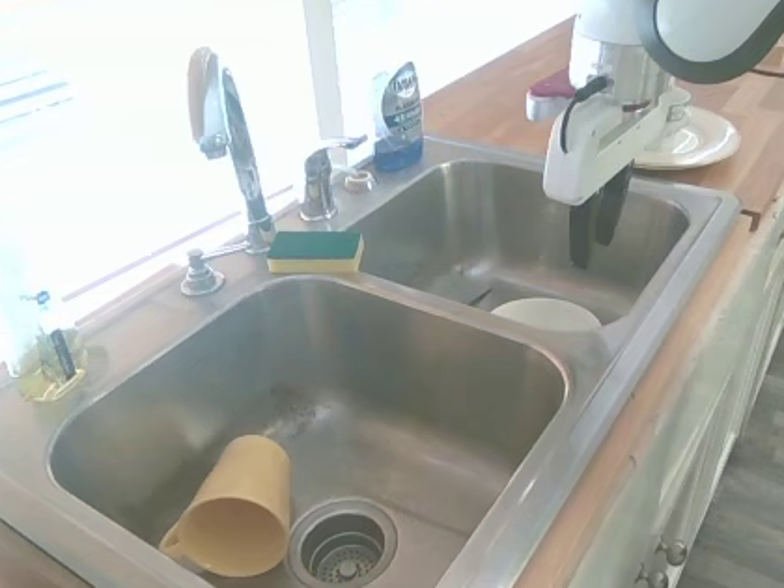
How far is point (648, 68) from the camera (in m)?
0.605
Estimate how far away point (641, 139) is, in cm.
70.4
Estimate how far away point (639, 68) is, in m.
0.603
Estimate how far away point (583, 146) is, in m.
0.595
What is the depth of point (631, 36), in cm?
59.0
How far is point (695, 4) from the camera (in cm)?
47.1
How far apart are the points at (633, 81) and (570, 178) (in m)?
0.096
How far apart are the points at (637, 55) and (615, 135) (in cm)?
7.6
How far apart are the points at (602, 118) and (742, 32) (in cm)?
15.0
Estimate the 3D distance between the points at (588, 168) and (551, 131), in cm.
4.5
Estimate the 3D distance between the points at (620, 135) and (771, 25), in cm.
19.8
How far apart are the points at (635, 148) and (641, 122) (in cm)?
2.5
